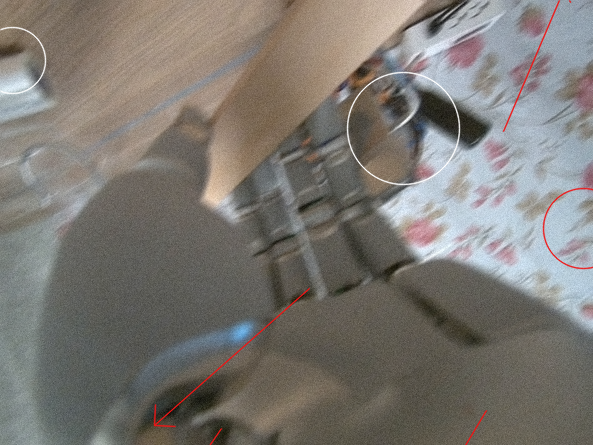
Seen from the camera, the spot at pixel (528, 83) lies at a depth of fifty-six centimetres.
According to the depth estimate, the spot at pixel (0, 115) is twenty-two centimetres from the camera.
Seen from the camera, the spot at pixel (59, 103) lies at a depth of thirty centimetres.
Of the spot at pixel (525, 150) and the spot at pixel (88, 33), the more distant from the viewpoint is the spot at pixel (525, 150).
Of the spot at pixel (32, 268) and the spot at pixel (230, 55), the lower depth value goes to the spot at pixel (230, 55).
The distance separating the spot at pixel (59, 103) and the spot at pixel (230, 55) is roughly twenty-two centimetres.
